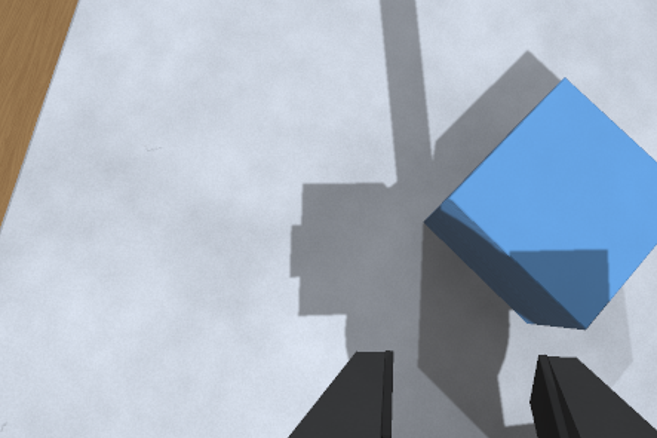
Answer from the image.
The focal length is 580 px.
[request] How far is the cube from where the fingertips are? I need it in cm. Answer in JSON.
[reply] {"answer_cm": 7.6}
